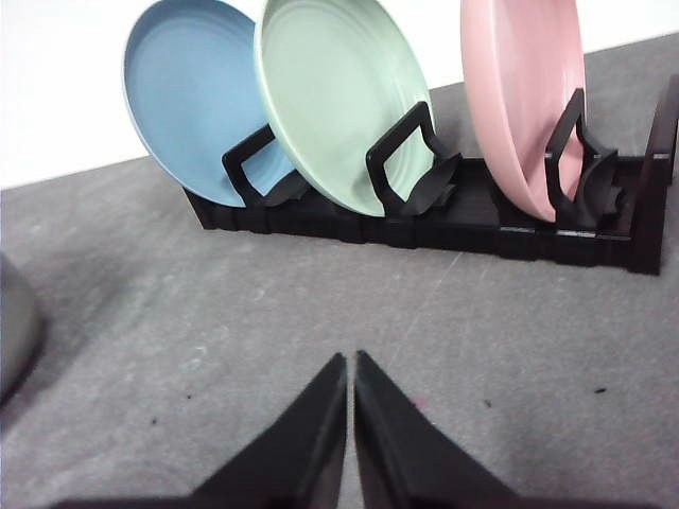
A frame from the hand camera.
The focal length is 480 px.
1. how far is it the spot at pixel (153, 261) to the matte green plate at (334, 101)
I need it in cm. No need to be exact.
approx. 24 centimeters
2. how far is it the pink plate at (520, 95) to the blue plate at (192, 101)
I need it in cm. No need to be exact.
approx. 30 centimeters
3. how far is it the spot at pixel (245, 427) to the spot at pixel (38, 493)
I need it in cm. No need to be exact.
approx. 12 centimeters
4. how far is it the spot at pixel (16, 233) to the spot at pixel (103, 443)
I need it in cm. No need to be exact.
approx. 48 centimeters
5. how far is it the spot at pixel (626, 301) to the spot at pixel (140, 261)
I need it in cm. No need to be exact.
approx. 42 centimeters
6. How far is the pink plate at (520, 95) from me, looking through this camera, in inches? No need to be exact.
approx. 13 inches
